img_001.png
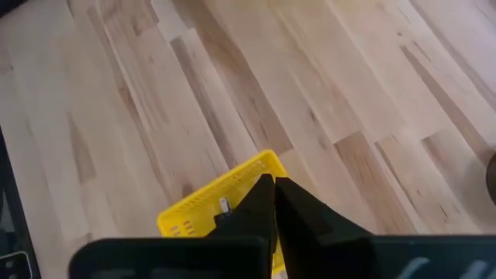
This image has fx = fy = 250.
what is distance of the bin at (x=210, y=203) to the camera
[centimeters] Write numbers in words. Thirty-three centimetres.
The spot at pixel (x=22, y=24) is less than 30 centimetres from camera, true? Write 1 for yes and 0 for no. 0
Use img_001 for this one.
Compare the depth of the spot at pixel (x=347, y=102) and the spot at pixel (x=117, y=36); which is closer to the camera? The spot at pixel (x=347, y=102).
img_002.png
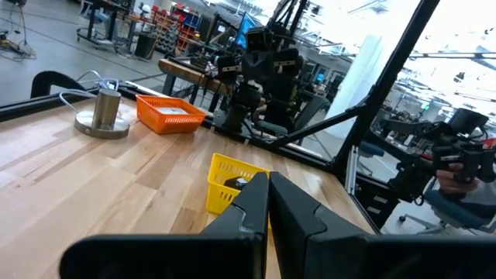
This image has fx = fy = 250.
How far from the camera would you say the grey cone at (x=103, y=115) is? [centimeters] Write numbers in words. Forty-nine centimetres.
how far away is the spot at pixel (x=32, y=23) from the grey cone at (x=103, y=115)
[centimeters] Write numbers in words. Five hundred seventy-four centimetres.
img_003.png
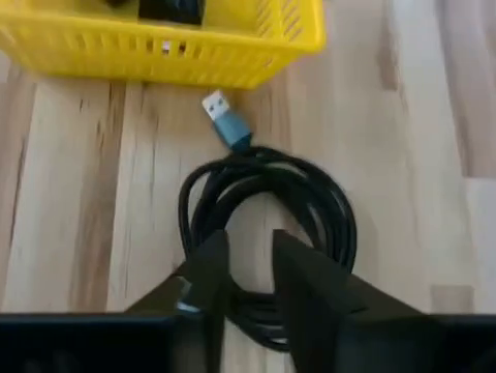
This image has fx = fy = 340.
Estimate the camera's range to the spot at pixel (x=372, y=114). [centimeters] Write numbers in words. Twenty-three centimetres.
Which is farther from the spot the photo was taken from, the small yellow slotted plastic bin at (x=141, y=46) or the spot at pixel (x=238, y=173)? The spot at pixel (x=238, y=173).
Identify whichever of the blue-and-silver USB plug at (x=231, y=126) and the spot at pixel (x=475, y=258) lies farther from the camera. The spot at pixel (x=475, y=258).
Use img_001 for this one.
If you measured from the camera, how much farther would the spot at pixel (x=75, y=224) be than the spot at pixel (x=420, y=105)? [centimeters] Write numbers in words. Six centimetres.
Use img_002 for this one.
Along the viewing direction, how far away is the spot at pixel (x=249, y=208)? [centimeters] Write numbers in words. Seven centimetres.
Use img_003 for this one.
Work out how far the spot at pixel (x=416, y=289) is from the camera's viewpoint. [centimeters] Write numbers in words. Twenty-one centimetres.
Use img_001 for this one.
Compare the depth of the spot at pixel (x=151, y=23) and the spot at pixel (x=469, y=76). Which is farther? The spot at pixel (x=151, y=23).
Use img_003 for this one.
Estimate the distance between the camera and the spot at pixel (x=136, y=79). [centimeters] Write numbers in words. Eighteen centimetres.
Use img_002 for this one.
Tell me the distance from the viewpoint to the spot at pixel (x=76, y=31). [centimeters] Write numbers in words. Five hundred nine centimetres.
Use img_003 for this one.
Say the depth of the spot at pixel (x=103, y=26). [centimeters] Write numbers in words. Thirteen centimetres.
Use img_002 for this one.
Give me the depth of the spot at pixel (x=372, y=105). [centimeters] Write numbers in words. Seventy-six centimetres.
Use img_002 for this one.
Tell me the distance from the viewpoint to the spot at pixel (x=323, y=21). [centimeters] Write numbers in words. Four hundred thirty-two centimetres.
